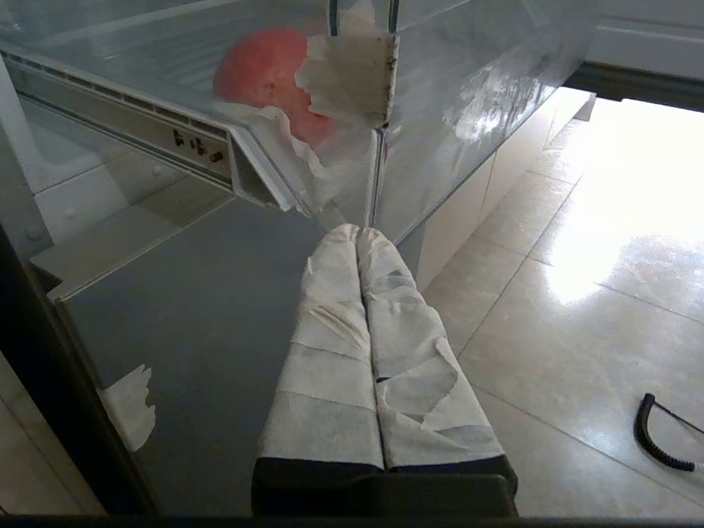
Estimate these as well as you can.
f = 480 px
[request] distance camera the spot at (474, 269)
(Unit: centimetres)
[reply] 162 centimetres.
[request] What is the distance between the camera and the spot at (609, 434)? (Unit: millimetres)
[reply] Somewhere near 1177 millimetres.
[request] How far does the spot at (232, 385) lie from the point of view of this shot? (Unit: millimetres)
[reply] About 505 millimetres.
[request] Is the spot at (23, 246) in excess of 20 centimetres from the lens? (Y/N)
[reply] Y
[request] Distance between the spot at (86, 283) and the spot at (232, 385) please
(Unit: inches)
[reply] The distance is about 9 inches.
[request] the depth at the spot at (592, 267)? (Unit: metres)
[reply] It's 1.65 metres away.
